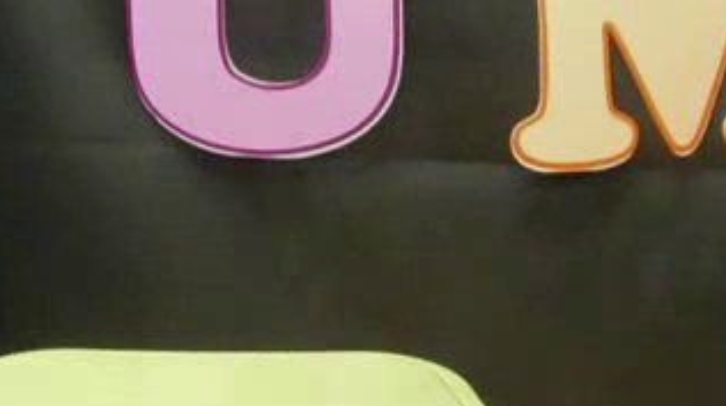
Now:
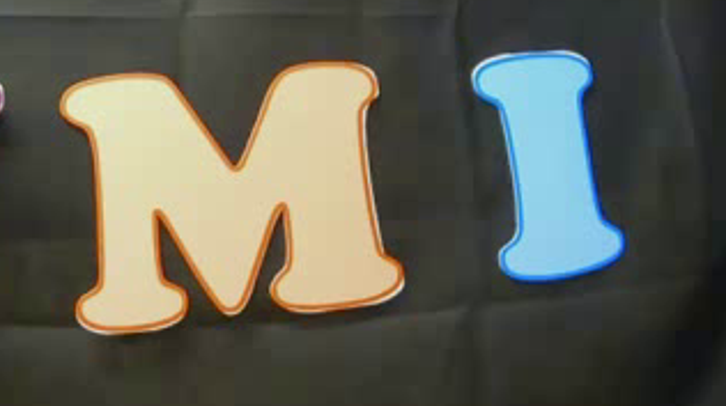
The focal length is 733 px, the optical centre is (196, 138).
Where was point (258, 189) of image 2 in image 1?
[713, 8]
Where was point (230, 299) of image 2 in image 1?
[683, 136]
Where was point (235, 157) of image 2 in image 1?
out of view
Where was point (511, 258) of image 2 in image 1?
out of view
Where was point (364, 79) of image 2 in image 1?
out of view
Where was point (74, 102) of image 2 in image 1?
out of view
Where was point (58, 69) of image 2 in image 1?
out of view
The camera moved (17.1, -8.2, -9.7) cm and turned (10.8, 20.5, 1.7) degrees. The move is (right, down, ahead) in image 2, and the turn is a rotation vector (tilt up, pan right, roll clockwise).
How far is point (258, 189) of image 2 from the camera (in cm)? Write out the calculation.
Same point in image 1: (713, 8)
Lens distortion: too large to triangulate
Depth by eye ~ 75.0 cm
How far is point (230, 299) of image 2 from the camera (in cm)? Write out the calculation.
Same point in image 1: (683, 136)
Lens distortion: too large to triangulate
Depth by eye ~ 73.4 cm
